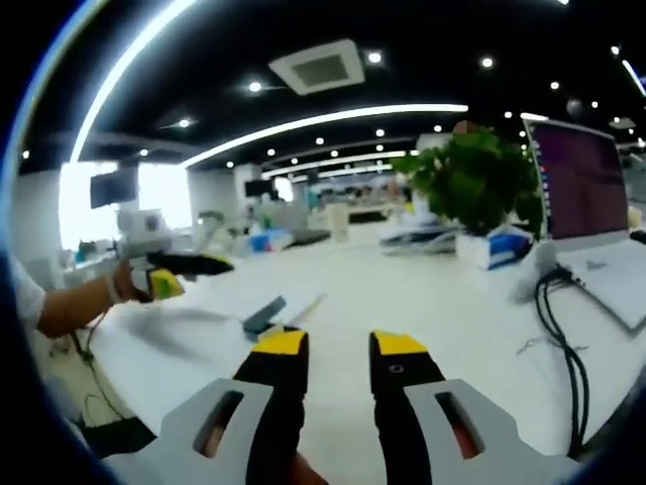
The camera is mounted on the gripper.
Looking at the thin pale strip at [309, 308] and the potted green plant at [474, 177], the camera sits closer to the thin pale strip.
Measured from the camera, the spot at pixel [352, 185] is 5231mm away.
Between the blue box at [496, 248] and the spot at pixel [185, 324], the one lying at greater depth is the blue box at [496, 248].
